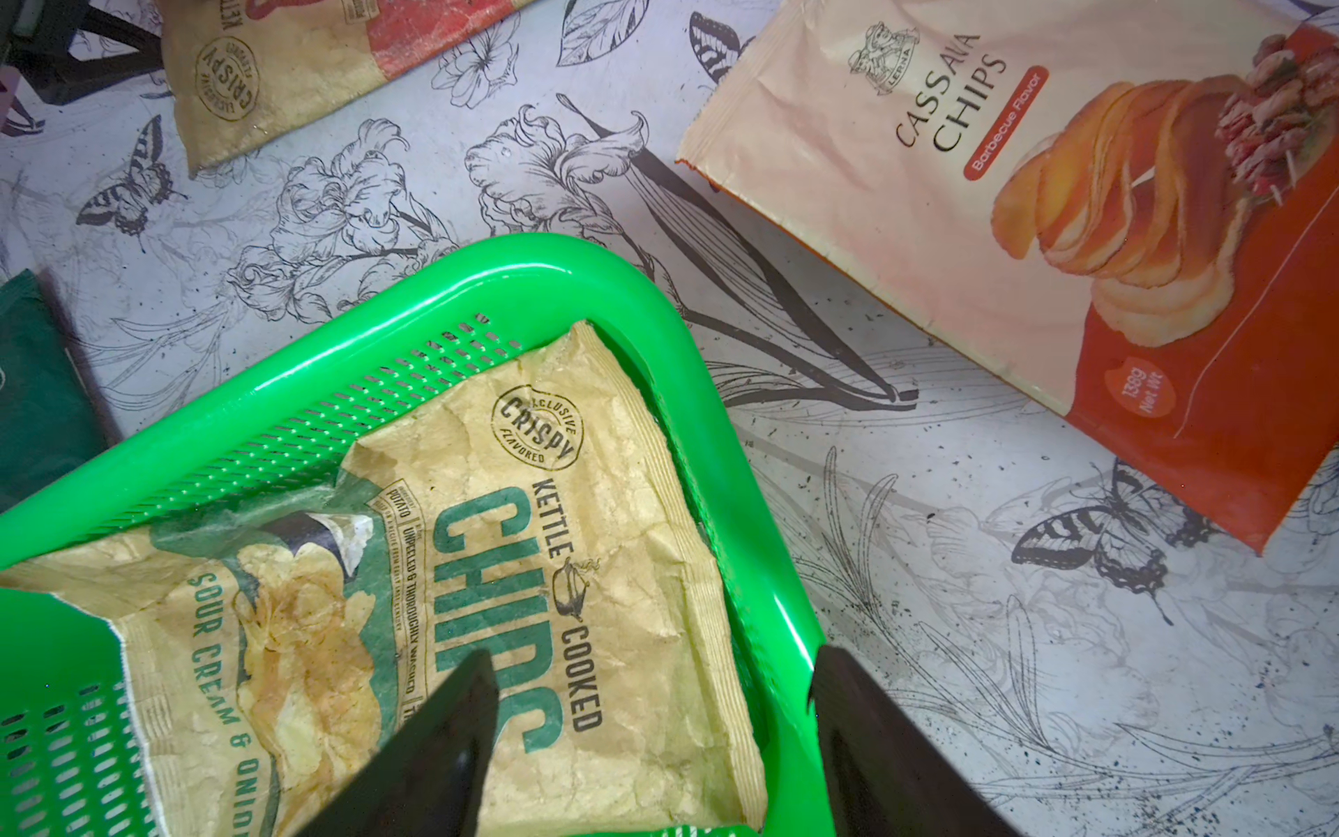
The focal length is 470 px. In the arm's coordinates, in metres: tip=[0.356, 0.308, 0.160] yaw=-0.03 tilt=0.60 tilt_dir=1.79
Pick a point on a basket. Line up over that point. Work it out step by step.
Basket: at (272, 431)
Going straight down, the gripper lands at: (703, 566)
Gap right in the image ≈ -0.170 m
Gap up in the image ≈ 0.052 m
Image right, in the arm's axes = (cos(yaw), sin(yaw)) = (cos(-0.03), sin(-0.03)) = (1.000, -0.030)
Image up, in the arm's axes = (-sin(yaw), cos(yaw)) = (0.030, 1.000)
Move = gap right × image right + gap up × image up = -0.170 × (1.000, -0.030) + 0.052 × (0.030, 1.000) = (-0.168, 0.057) m
Target = tip + move = (0.356, 0.308) + (-0.168, 0.057) = (0.188, 0.365) m
Length of the move = √((-0.168)² + 0.057²) = 0.177 m
Lined up to begin with (within 0.02 m)? 0.177 ≥ 0.02, so no
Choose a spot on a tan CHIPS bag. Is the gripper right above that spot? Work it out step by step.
Tan CHIPS bag: at (532, 550)
Going straight down, the gripper lands at: (703, 566)
Gap right in the image ≈ -0.084 m
Gap up in the image ≈ 0.002 m
Image right, in the arm's axes = (cos(yaw), sin(yaw)) = (cos(-0.03), sin(-0.03)) = (1.000, -0.030)
Image up, in the arm's axes = (-sin(yaw), cos(yaw)) = (0.030, 1.000)
Move = gap right × image right + gap up × image up = -0.084 × (1.000, -0.030) + 0.002 × (0.030, 1.000) = (-0.084, 0.005) m
Target = tip + move = (0.356, 0.308) + (-0.084, 0.005) = (0.272, 0.313) m
Length of the move = √((-0.084)² + 0.005²) = 0.084 m
Lined up (within 0.02 m)? 0.084 ≥ 0.02, so no
